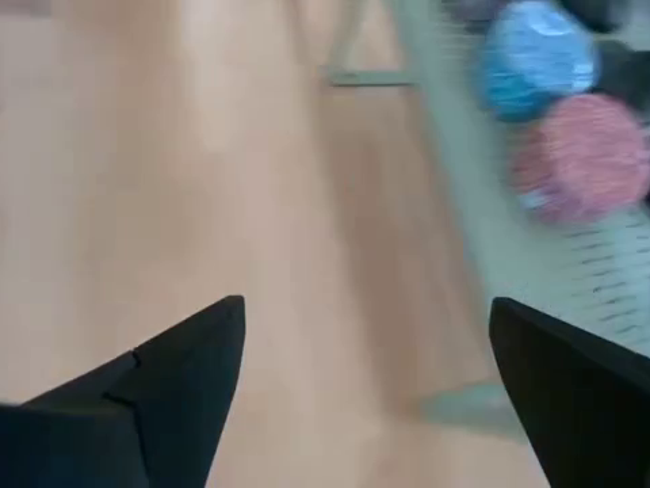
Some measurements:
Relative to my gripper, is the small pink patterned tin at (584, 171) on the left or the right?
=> Hmm, right.
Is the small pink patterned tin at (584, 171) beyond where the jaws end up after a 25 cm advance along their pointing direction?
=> no
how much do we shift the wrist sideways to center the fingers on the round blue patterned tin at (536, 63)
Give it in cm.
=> That's 9.4 cm right.
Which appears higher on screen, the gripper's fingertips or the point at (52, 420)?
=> In the photo, the gripper's fingertips appear higher than the point at (52, 420).
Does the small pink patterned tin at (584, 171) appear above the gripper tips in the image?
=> Yes.
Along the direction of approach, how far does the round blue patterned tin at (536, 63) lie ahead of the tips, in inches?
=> Roughly 5.7 in ahead of the tips.
